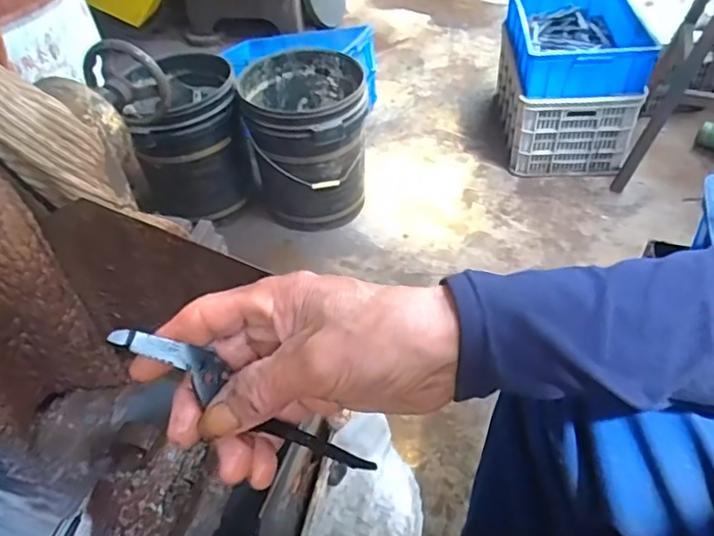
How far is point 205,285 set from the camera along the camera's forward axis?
1.596 ft

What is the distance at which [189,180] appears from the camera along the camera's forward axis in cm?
182.5

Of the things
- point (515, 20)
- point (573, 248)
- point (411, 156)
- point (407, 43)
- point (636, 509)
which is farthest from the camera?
point (407, 43)

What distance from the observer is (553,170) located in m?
1.975

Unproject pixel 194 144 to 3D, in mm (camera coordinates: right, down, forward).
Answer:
(-467, -355, 1690)

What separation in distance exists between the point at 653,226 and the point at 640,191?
15.1 centimetres

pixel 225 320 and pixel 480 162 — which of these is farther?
pixel 480 162

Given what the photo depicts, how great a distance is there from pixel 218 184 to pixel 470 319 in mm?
1705

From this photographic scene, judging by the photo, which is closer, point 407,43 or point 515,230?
point 515,230

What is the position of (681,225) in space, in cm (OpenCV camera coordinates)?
(101.7, -13.2, 184.5)

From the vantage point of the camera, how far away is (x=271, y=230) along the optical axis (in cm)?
193.4

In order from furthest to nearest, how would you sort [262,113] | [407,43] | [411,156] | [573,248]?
[407,43]
[411,156]
[573,248]
[262,113]

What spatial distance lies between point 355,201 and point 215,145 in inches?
17.86

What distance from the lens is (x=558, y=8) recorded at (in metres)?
2.073

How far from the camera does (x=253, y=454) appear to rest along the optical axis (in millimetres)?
280

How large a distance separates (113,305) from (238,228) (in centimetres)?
143.6

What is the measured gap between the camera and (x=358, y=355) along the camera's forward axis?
24.8 centimetres

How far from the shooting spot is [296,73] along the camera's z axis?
6.056ft

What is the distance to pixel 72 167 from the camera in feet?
1.613

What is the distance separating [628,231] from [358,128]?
0.884 m

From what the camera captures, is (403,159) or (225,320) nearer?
(225,320)

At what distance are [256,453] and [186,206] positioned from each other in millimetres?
1756

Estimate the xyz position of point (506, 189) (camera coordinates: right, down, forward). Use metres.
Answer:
(0.505, -0.267, 1.994)
